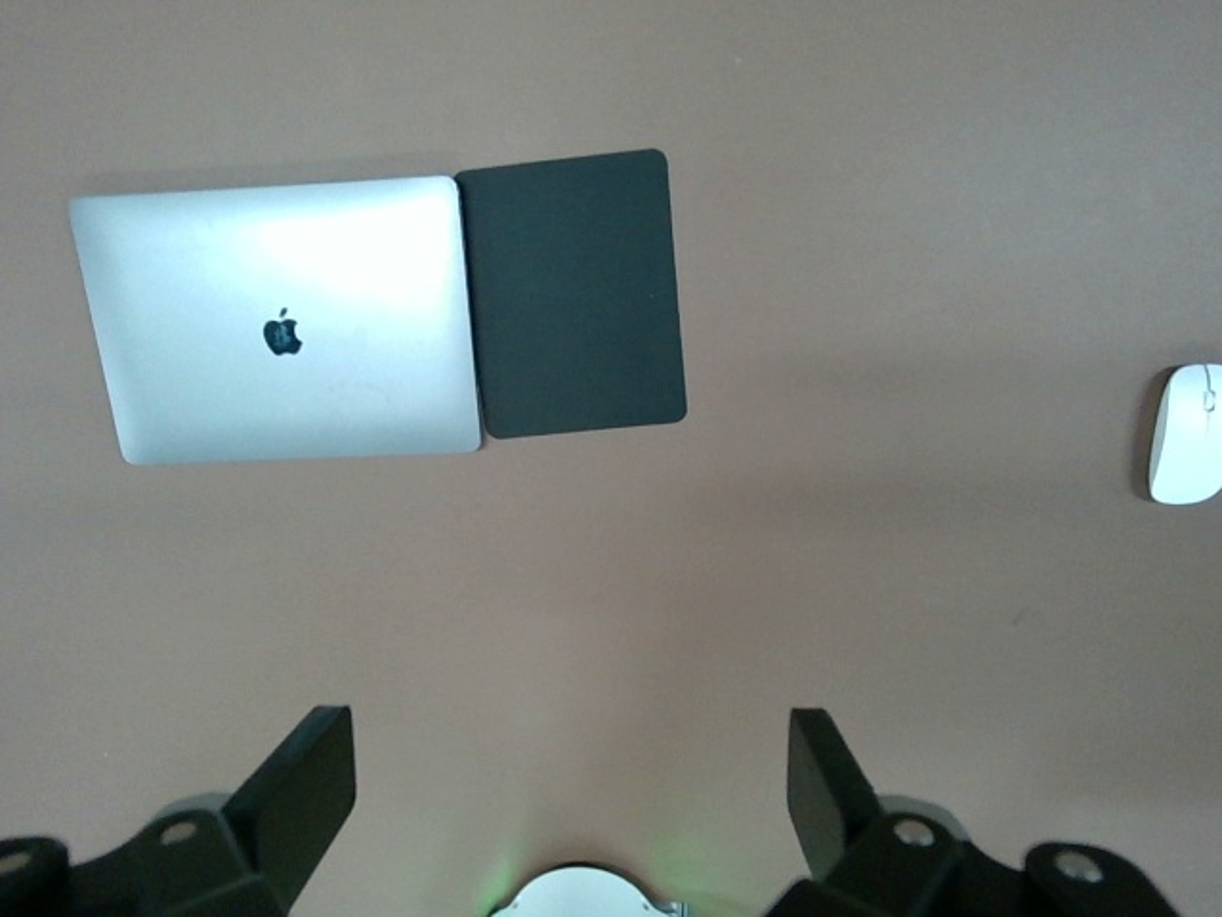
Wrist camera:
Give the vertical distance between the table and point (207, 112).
0.0 centimetres
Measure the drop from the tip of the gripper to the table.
44.6 centimetres
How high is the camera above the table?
59.0 centimetres
